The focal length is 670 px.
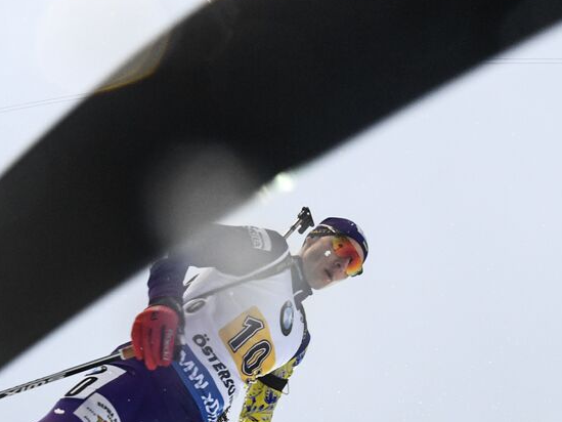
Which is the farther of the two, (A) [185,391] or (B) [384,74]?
(B) [384,74]

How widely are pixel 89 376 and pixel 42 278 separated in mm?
785

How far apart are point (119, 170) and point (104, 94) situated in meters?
0.43

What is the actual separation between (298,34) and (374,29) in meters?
0.44

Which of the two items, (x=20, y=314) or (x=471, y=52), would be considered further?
(x=471, y=52)

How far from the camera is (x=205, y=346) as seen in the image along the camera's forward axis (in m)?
2.61

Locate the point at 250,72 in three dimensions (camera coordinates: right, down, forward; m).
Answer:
(-0.15, -0.74, 3.64)

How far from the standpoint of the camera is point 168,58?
358cm

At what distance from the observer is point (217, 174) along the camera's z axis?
10.8 ft

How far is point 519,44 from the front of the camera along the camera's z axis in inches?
135

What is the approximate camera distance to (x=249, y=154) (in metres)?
3.51

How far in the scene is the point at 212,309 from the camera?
2.69 m

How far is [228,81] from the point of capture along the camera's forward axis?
3.58 meters

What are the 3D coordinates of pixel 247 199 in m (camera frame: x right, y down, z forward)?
(-0.14, -0.06, 3.18)

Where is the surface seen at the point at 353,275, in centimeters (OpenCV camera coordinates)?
(33, 28, 293)

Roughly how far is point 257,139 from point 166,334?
1.45m

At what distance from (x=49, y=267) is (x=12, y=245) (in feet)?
0.64

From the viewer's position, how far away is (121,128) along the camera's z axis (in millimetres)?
3362

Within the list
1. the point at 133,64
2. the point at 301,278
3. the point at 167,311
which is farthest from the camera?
the point at 133,64

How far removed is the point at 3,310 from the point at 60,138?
0.80m

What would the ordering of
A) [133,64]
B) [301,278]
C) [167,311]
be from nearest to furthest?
1. [167,311]
2. [301,278]
3. [133,64]

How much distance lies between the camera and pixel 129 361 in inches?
97.2

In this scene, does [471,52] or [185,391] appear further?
[471,52]
